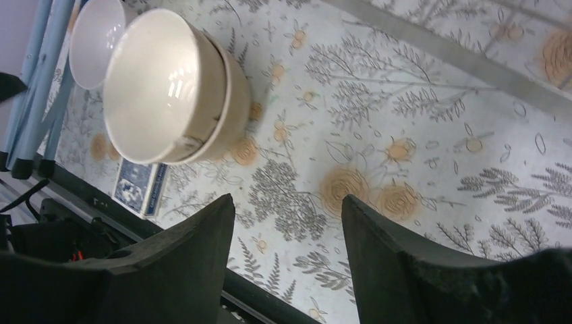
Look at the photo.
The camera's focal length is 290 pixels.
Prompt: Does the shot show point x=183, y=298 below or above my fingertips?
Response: below

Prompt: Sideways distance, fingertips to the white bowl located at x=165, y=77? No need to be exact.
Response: left by 12 centimetres

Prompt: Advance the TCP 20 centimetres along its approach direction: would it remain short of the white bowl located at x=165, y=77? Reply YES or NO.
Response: NO

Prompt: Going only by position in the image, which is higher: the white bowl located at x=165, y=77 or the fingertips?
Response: the white bowl located at x=165, y=77

